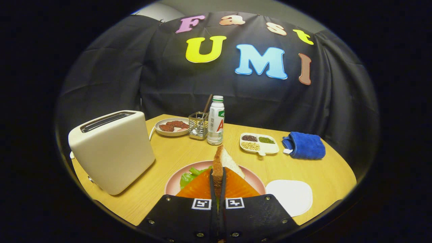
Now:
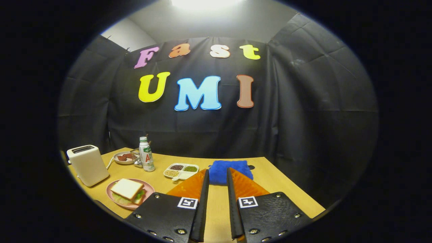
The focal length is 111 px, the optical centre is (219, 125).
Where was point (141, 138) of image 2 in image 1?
[215, 97]
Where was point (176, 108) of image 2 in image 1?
[237, 71]
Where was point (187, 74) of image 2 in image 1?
[246, 42]
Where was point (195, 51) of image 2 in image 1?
[250, 23]
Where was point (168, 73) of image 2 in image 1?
[224, 37]
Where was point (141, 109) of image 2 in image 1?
[190, 70]
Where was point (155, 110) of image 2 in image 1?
[209, 73]
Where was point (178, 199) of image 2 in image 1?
on the gripper
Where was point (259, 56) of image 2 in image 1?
[312, 43]
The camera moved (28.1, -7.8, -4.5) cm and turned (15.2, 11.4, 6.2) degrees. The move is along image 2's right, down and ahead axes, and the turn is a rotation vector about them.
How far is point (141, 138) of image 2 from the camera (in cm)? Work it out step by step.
Match in image 1: (215, 97)
Lens distortion: too large to triangulate
Depth by eye ≈ 43.3 cm
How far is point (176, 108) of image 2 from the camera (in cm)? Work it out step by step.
Match in image 1: (237, 71)
Lens distortion: too large to triangulate
Depth by eye ≈ 80.9 cm
